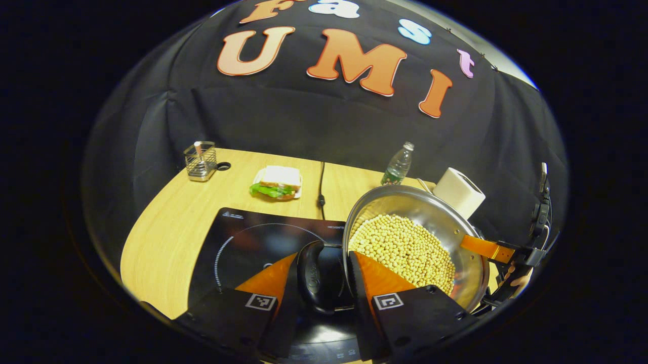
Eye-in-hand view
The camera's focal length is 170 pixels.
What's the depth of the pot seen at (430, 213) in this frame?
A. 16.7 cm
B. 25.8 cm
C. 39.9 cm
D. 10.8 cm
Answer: B
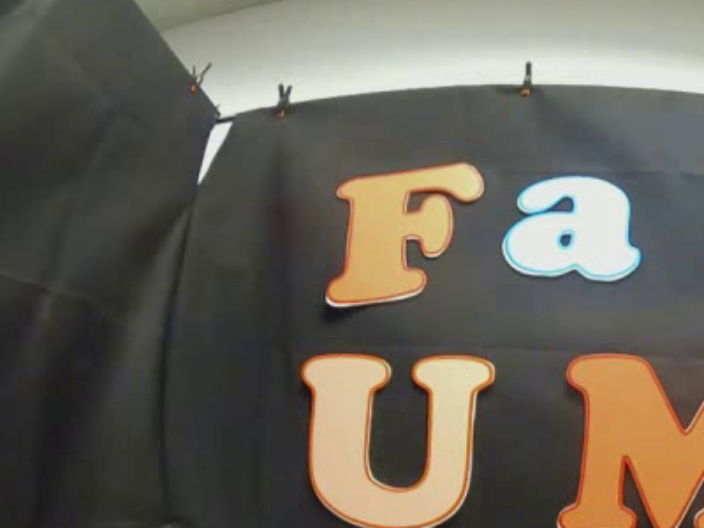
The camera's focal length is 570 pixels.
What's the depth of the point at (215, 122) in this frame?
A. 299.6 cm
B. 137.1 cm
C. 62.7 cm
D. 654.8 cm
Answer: B
